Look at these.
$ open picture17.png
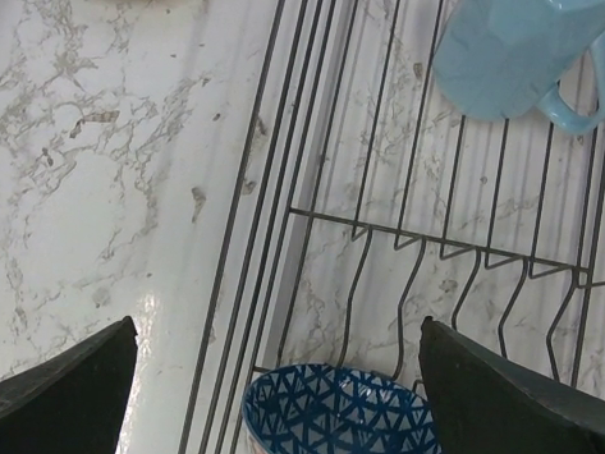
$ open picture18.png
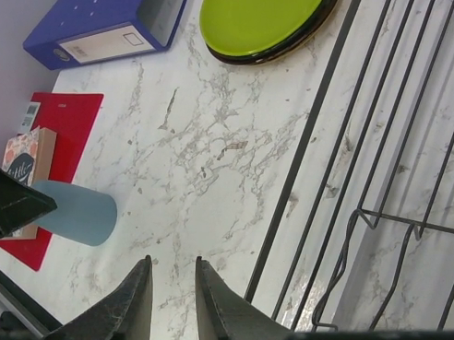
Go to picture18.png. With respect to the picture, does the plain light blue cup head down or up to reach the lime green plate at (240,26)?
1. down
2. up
2
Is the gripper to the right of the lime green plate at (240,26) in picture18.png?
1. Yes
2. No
2
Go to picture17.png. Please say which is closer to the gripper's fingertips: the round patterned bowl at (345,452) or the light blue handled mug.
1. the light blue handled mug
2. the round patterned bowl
2
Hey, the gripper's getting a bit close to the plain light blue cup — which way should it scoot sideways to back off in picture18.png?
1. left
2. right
2
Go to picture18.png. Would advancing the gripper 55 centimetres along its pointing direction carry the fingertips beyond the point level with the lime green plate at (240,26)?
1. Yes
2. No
1
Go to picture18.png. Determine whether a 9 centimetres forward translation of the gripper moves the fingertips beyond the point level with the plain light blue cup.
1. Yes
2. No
2
